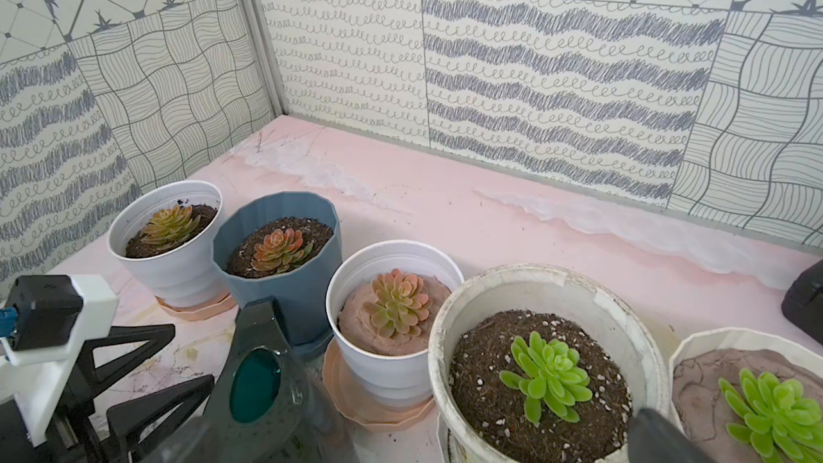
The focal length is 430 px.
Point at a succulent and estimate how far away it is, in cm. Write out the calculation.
Pixel: (779, 414)
Opposite edges: (752, 447), (808, 398)
Size in the image = √((808 − 752)² + (447 − 398)²) = 74 px
Actual size ≈ 5.1 cm
Depth = focal length × actual size / size in the image = 430 × 5.1 / 74 = 29.6 cm
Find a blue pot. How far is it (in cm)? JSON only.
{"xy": [301, 286], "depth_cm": 43.6}
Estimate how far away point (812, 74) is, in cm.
49.1
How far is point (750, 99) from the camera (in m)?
0.533
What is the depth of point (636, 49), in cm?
57.0
